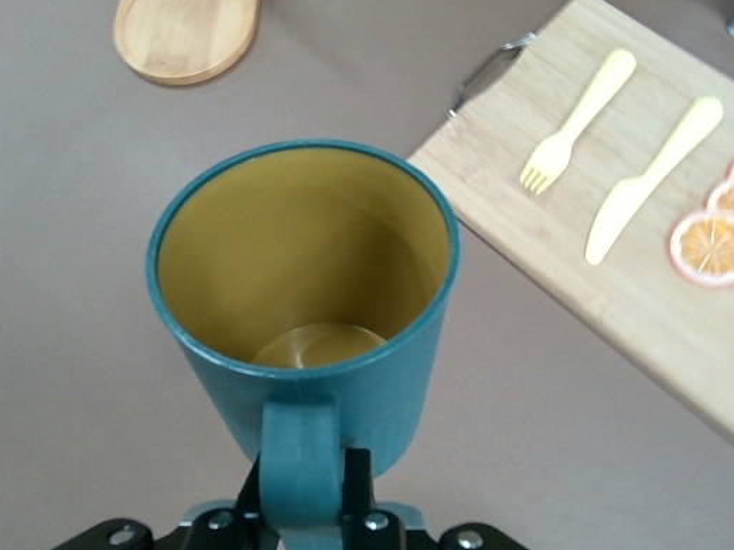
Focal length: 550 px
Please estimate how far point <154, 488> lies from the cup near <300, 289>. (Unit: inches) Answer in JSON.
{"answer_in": 10.7}
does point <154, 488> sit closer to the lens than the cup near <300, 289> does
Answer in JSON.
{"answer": false}
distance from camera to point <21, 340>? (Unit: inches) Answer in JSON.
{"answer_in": 17.1}
